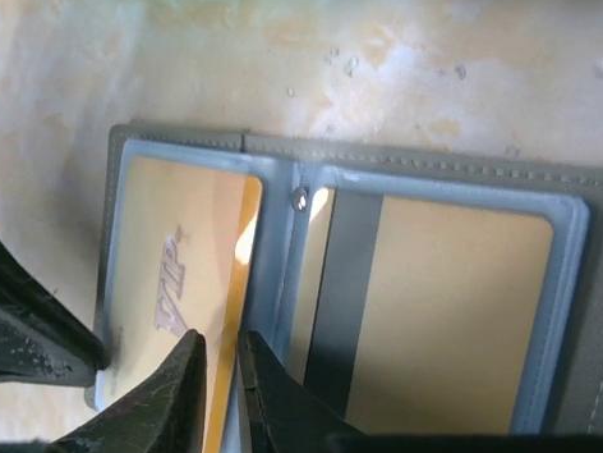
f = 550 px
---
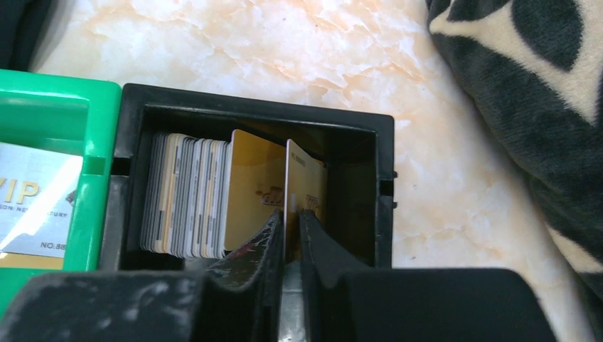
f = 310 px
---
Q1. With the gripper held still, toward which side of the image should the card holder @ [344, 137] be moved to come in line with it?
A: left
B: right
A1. A: left

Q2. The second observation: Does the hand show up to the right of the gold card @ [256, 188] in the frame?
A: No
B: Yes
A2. B: Yes

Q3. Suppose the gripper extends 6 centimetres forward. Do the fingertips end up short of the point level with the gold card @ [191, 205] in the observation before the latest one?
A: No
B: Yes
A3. A: No

